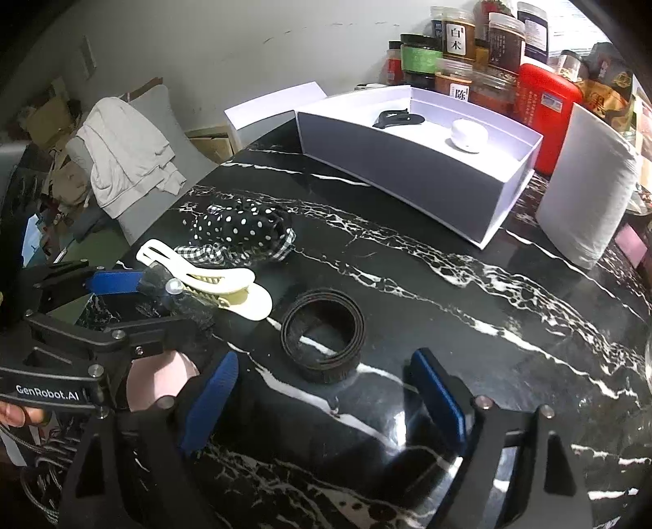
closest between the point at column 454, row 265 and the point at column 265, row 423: point at column 265, row 423
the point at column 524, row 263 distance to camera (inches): 6
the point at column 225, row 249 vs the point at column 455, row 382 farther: point at column 225, row 249
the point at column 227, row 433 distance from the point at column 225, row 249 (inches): 5
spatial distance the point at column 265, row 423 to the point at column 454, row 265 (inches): 6
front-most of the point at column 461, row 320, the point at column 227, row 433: point at column 227, row 433
